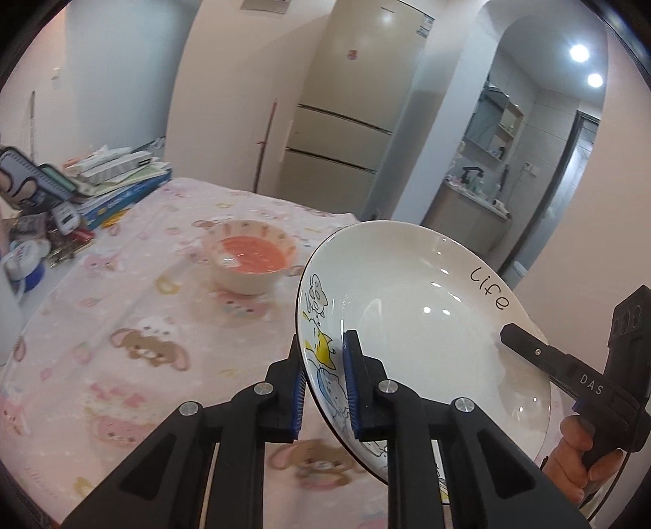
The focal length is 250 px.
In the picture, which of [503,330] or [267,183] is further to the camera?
[267,183]

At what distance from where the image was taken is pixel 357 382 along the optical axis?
8.2 centimetres

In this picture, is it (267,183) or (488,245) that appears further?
(488,245)

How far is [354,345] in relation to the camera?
104 mm

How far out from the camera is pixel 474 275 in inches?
7.65

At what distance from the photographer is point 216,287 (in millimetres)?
303

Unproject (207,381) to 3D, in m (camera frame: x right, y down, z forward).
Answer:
(-0.110, 0.101, 0.202)

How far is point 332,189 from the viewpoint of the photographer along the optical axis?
1.347 meters

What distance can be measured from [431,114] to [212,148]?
1.494m

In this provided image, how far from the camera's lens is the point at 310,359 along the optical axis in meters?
0.098

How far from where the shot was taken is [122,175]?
0.361 m

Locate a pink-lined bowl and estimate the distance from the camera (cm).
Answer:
(248, 260), 34.9 cm

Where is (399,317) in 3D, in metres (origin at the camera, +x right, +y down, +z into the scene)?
(0.051, 0.030, 0.166)

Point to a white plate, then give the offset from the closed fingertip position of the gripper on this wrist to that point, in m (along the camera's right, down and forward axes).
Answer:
(427, 326), offset (0.075, 0.003, 0.039)

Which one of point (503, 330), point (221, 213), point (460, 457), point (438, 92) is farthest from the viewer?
point (438, 92)

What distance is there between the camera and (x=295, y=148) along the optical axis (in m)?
1.177

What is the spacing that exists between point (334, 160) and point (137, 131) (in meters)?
3.034

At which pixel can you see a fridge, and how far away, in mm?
(345,121), 1106 mm

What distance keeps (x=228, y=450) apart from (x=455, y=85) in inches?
67.79

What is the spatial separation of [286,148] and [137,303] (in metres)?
1.172
